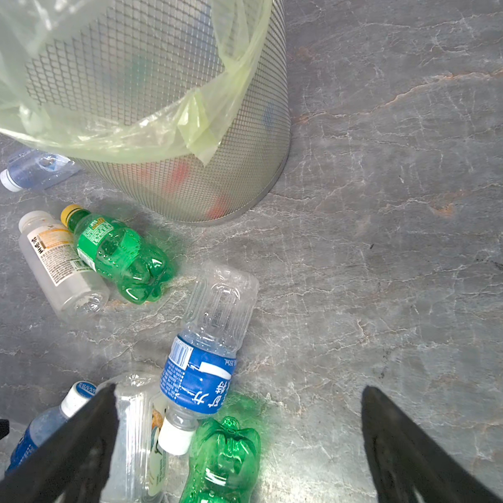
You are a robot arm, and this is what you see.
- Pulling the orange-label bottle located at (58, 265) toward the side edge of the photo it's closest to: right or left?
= left
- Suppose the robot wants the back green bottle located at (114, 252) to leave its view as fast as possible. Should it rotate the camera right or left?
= right
